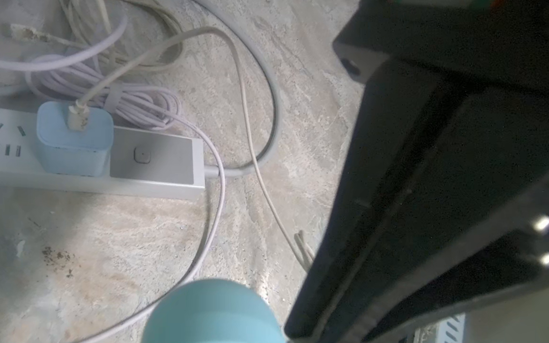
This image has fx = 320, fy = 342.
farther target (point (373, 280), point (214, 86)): Point (214, 86)
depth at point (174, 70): 31 centimetres
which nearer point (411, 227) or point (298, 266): Point (411, 227)
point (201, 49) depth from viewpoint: 34 centimetres
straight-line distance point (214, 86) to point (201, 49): 4 centimetres
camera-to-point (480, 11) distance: 9 centimetres
